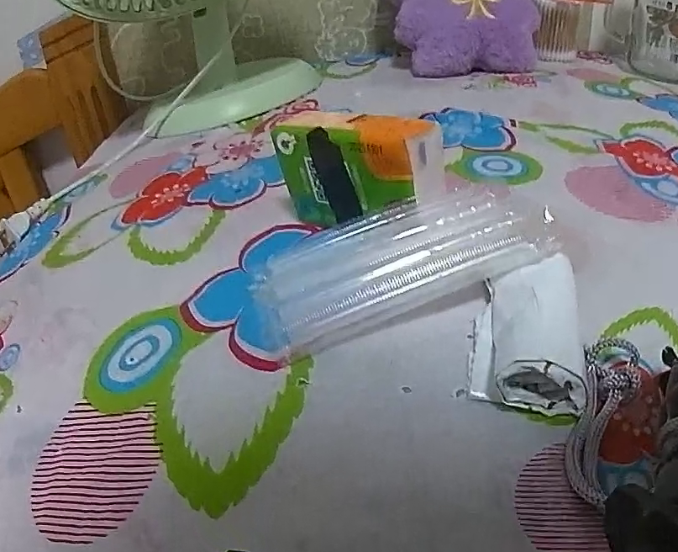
Along the viewing direction, how far away is the carton at (354, 163)? -> 204mm
Depth check: which is nearer the camera, the spot at pixel (560, 117) or the spot at pixel (97, 540)? -> the spot at pixel (97, 540)
Compute the depth of the spot at pixel (175, 485) in camera coordinates. -> 144mm
Which would the camera see as farther away: the spot at pixel (178, 540) or the spot at pixel (266, 326)? -> the spot at pixel (266, 326)
Range to the spot at pixel (243, 385)? -> 171mm
So is the spot at pixel (271, 44) further from the camera than 1000mm, would you say? Reply YES or NO. -> NO
what's the real distance the spot at pixel (266, 326) to the carton at (354, 163) -> 72mm
